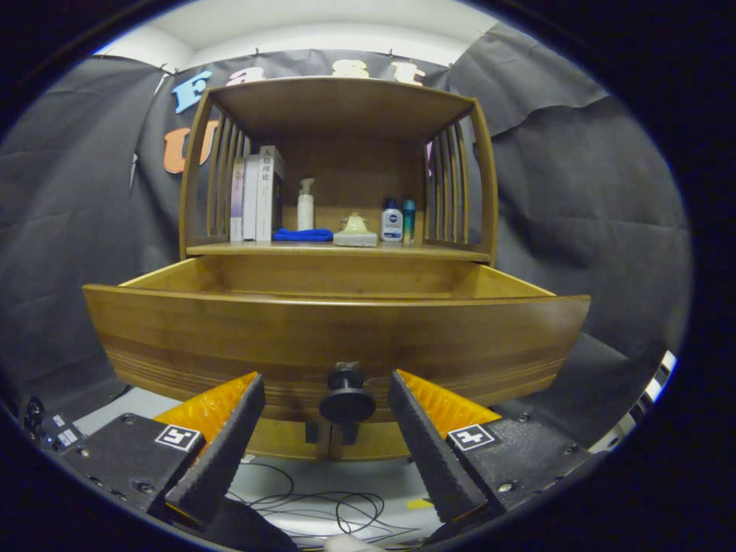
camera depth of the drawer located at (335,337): 0.151 m
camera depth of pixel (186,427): 0.061 m
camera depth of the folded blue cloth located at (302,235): 0.546 m
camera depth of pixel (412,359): 0.164 m
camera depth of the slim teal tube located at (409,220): 0.697 m
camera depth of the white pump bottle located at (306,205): 0.631 m
